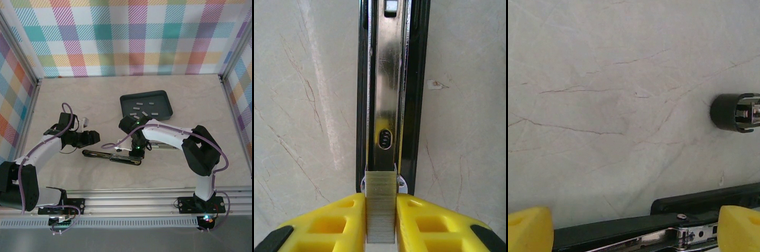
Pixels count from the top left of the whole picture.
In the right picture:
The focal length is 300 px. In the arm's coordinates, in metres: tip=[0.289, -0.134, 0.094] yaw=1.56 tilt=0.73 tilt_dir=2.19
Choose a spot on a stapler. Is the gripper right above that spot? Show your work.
Stapler: pixel (622, 240)
Going straight down, the gripper lands at: (546, 170)
Gap right in the picture ~ 0.031 m
Gap up in the picture ~ -0.038 m
Picture right, in the arm's axes = (cos(yaw), sin(yaw)) = (cos(1.56), sin(1.56)) = (0.011, 1.000)
Picture up, in the arm's axes = (-sin(yaw), cos(yaw)) = (-1.000, 0.011)
Move = gap right * picture right + gap up * picture up = 0.031 * (0.011, 1.000) + (-0.038) * (-1.000, 0.011) = (0.038, 0.031) m
Target = tip + move = (0.289, -0.134) + (0.038, 0.031) = (0.327, -0.103) m
Length of the move = sqrt(0.038**2 + 0.031**2) = 0.049 m
Lined up (within 0.02 m)? 0.049 >= 0.02, so no
